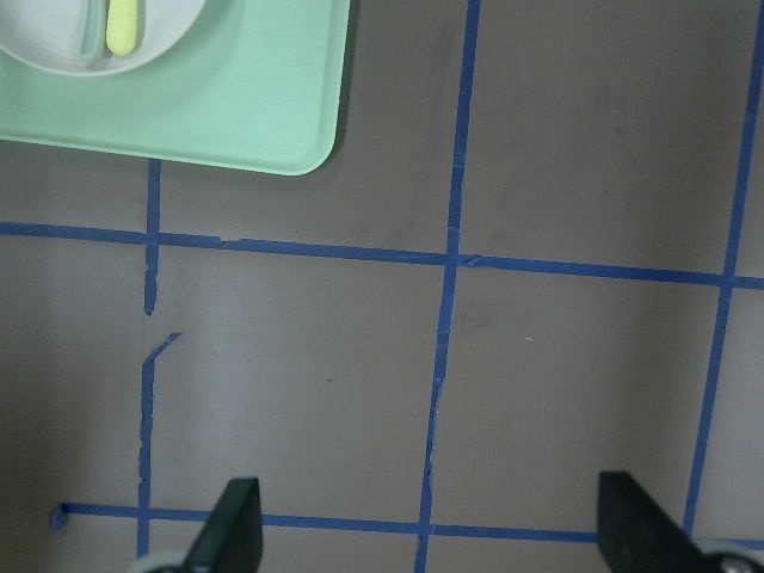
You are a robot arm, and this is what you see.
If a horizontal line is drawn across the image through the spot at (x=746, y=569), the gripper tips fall above it.
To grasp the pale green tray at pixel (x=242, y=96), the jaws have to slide left.
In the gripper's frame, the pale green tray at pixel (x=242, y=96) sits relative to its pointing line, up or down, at 17.9 cm up.
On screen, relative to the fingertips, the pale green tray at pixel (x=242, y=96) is higher.
